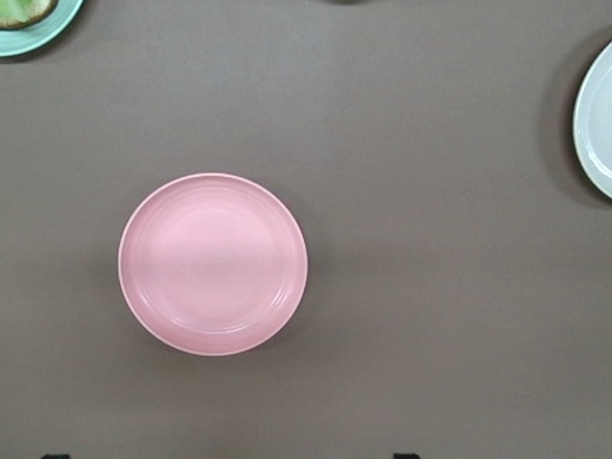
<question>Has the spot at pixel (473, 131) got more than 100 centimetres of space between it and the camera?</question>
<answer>No.</answer>
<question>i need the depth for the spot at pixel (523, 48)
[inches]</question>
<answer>Approximately 22.7 inches.</answer>
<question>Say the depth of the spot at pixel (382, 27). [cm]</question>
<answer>Approximately 55.6 centimetres.</answer>
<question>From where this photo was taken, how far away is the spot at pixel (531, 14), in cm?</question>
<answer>Approximately 57.0 centimetres.</answer>
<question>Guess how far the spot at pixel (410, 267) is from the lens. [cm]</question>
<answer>Approximately 60.7 centimetres.</answer>
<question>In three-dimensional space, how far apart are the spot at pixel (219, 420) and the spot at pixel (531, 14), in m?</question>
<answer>Approximately 0.550 metres.</answer>
